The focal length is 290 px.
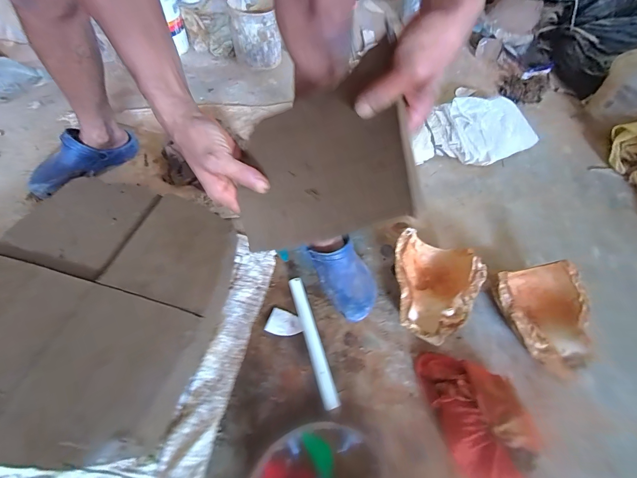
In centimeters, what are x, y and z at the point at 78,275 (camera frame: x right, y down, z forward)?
(-38.4, 5.8, 46.5)

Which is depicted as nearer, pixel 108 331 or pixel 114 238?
pixel 108 331

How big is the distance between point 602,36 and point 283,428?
1841 mm

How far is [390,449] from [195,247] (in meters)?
0.50

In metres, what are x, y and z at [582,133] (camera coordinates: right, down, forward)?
(0.960, -0.385, 1.057)

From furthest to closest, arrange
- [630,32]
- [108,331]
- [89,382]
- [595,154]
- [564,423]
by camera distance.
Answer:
[630,32]
[595,154]
[564,423]
[108,331]
[89,382]

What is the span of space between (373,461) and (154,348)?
0.41 metres

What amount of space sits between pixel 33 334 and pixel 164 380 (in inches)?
7.63

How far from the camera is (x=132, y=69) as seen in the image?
28.8 centimetres

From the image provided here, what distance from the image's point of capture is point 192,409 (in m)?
0.53

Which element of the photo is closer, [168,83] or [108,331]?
[168,83]

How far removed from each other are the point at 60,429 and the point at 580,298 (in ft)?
3.02

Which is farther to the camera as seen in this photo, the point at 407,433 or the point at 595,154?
the point at 595,154

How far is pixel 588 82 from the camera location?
110.6 centimetres

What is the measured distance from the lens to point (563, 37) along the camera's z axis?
1145 mm

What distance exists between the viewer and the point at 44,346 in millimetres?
404

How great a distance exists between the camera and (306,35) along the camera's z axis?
374mm

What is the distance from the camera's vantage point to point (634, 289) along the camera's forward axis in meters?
0.73

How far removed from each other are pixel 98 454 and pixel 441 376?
1.832 ft

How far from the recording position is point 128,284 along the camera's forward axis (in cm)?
47.2

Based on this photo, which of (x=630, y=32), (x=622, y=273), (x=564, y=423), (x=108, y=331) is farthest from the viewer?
(x=630, y=32)

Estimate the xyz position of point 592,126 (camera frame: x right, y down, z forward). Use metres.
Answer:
(0.984, -0.404, 1.043)

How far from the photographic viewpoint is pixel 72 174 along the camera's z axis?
2.290 ft
